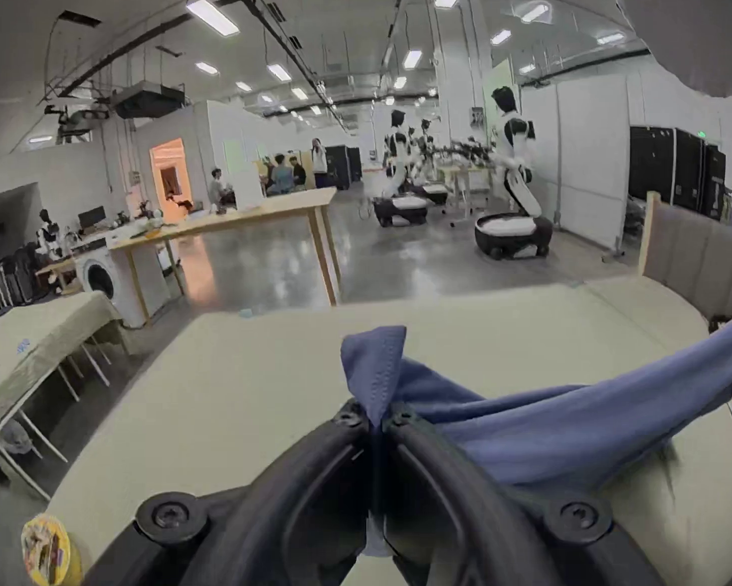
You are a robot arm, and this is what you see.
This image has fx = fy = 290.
**Question:** I'd like to know the distance between the point at column 390, row 212 and the point at column 533, row 203. Report lengths in m.
**Answer:** 1.85 m

**Question:** Depth check: which is nearer the camera, the point at column 447, row 350 or the point at column 195, row 480?
**Answer:** The point at column 195, row 480

**Question:** Is the point at column 390, row 212 further back in the scene than the point at column 235, row 78? Return a boolean.
**Answer:** False

